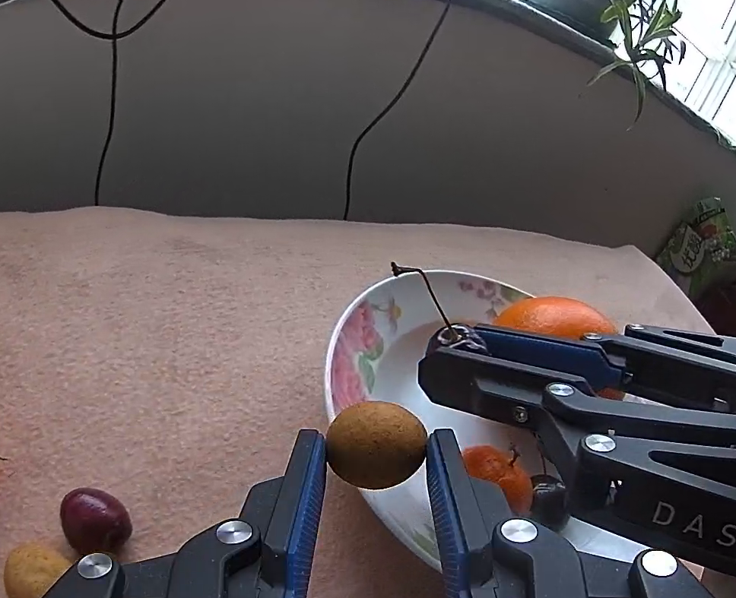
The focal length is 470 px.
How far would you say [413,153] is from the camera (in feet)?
1.511

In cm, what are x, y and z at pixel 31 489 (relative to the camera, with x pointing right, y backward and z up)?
(-12.3, -12.7, -6.7)

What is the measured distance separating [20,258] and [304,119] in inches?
10.66

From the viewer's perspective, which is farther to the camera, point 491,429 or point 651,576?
point 491,429

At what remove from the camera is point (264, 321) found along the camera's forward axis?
0.227 m

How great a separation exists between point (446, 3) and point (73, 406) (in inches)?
15.23

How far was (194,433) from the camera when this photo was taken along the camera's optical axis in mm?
169

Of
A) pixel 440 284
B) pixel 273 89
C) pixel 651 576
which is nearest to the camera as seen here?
pixel 651 576

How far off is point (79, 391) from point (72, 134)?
27.0 cm

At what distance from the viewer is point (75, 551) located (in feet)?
0.388

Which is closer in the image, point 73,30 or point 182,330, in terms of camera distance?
point 182,330

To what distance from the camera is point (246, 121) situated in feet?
1.230

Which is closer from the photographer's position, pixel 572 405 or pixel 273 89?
pixel 572 405

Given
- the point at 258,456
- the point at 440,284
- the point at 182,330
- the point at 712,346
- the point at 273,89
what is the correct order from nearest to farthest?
the point at 712,346, the point at 258,456, the point at 182,330, the point at 440,284, the point at 273,89

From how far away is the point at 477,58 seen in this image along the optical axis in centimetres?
41.0

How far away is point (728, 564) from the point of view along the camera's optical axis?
0.201 feet

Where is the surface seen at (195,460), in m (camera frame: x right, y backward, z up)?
(-0.066, -0.161, -0.060)

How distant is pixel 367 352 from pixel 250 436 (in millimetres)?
62

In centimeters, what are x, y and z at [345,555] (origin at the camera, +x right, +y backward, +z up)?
(-0.9, -15.2, -9.3)

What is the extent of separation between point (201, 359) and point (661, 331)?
0.194 meters

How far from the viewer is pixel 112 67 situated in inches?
11.74

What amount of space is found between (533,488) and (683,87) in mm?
2127

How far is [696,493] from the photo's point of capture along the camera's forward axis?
0.221 feet
